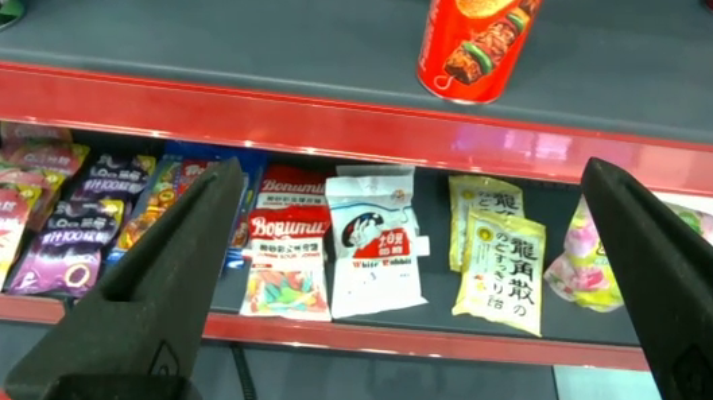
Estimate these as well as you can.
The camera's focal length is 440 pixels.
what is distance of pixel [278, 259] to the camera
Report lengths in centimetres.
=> 66.5 centimetres.
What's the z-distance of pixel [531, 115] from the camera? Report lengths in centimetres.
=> 31.0 centimetres.
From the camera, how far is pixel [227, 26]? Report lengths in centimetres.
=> 35.1 centimetres.
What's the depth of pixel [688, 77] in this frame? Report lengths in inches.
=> 14.0 inches.
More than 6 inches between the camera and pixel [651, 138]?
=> Yes.
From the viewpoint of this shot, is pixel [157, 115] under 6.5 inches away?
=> No.
